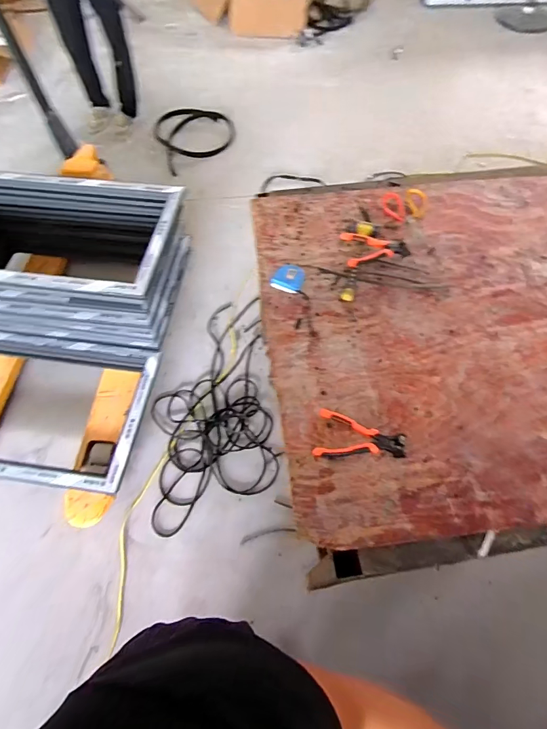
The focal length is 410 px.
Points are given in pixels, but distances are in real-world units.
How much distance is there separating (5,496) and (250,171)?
2.15 m

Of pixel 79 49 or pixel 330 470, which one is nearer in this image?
pixel 330 470

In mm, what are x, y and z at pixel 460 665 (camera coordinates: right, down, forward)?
(551, 888, 1219)

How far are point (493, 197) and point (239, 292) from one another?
1089 mm

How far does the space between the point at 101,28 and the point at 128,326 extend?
5.827 ft

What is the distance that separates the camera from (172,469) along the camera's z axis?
148.8 cm

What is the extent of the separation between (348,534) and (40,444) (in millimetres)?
1356

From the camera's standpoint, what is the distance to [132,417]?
1.44m

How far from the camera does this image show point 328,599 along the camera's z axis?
127.3 cm

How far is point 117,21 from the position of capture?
2.14 m

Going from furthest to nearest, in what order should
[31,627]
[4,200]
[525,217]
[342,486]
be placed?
[4,200], [31,627], [525,217], [342,486]

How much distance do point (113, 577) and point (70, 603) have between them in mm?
185

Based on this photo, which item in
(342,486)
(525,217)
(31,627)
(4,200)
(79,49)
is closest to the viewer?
(342,486)

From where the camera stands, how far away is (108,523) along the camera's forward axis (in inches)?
54.27

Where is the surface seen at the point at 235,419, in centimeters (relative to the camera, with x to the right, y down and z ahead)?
(-14.9, 21.3, 160.8)

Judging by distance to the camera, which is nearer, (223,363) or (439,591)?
(439,591)

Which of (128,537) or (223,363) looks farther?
(223,363)

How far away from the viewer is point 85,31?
215.6 cm

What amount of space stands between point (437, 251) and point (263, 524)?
101.3cm

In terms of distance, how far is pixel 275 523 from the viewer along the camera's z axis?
1.42m

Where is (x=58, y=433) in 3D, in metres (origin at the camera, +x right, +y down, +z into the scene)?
(-0.852, 0.272, 1.642)

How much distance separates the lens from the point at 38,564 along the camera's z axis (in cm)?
134.3

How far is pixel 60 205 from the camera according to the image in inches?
71.42
